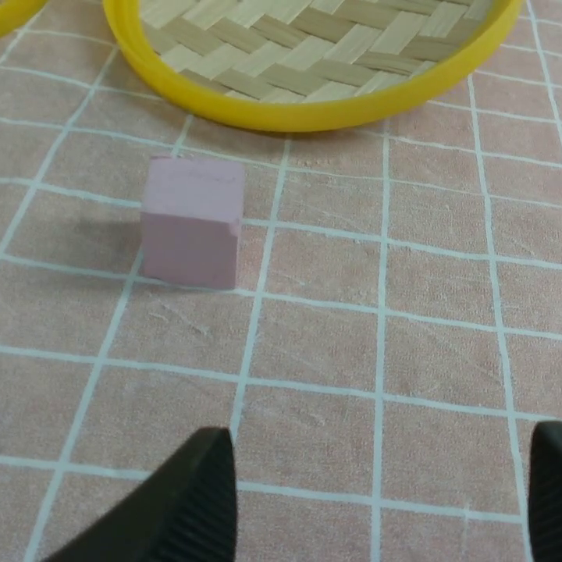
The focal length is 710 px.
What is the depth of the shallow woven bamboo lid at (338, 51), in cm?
36.3
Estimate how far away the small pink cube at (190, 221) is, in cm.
26.7
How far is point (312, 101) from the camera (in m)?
0.34
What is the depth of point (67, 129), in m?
0.32
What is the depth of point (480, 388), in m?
0.26
